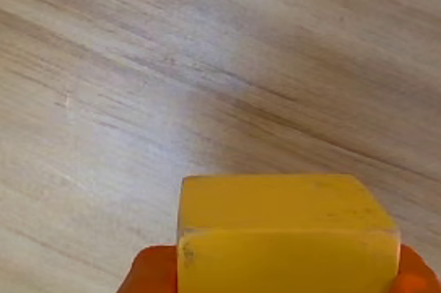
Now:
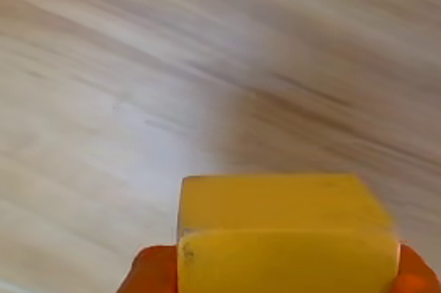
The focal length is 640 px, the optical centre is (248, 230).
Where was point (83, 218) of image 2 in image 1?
[28, 220]
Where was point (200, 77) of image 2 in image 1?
[145, 73]
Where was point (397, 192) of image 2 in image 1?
hidden
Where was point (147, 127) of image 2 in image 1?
[91, 126]
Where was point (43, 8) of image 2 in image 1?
out of view
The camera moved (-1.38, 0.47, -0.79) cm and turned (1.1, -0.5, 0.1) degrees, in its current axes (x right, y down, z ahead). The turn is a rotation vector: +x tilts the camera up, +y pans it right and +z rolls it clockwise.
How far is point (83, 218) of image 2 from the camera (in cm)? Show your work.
In image 1: (28, 220)
Lens distortion: small
With the camera's turn undone = (28, 220) rotated by (-1.1, 0.5, -0.1) degrees = (34, 233)
Shift in x = 34 - 83 = -49 px
Pixels from centre = 34 - 248 = -214 px
Depth = (focal length * move right - pixels from centre * move ahead) / shift = (640 * (-1.38) - (-214) * (-0.79)) / (-49) = (-883.2 - 169.06) / (-49) = -1052.26 / (-49) = 21.5 cm
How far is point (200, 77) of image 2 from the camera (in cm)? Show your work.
In image 1: (145, 73)
Lens distortion: small
With the camera's turn undone = (145, 73) rotated by (-1.1, 0.5, -0.1) degrees = (151, 86)
Shift in x = 151 - 200 = -49 px
Pixels from centre = 151 - 248 = -97 px
Depth = (focal length * move right - pixels from centre * move ahead) / shift = (640 * (-1.38) - (-97) * (-0.79)) / (-49) = (-883.2 - 76.63) / (-49) = -959.83 / (-49) = 19.6 cm
